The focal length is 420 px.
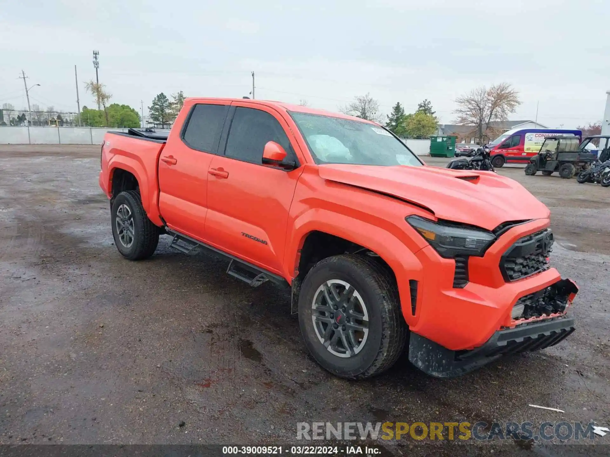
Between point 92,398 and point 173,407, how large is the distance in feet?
1.75

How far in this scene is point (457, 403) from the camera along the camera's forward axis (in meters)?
2.83

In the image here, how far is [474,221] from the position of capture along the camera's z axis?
247cm

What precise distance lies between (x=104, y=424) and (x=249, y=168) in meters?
2.14

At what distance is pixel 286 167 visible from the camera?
327cm

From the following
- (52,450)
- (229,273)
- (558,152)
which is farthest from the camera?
(558,152)

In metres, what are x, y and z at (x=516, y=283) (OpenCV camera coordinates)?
(1.29, 0.34, 2.58)

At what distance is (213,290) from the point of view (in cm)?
465

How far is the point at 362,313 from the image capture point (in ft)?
9.26

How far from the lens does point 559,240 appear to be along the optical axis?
24.7 feet

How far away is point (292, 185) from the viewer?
3.26 meters

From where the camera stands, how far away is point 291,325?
12.8 feet

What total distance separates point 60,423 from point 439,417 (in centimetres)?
228

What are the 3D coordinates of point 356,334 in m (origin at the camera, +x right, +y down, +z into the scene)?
(0.35, 0.73, 2.93)

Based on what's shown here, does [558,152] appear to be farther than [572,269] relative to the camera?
Yes

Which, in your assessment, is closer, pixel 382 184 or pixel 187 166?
pixel 382 184

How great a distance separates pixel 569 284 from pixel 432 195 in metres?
1.35

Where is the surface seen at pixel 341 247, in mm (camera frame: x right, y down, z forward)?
(282, 145, 3314)

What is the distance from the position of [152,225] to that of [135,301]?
1244 mm

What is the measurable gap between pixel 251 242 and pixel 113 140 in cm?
308

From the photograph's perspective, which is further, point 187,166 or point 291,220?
point 187,166

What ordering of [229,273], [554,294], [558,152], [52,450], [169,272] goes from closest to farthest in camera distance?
[52,450]
[554,294]
[229,273]
[169,272]
[558,152]

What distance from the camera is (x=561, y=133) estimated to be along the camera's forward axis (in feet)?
89.9
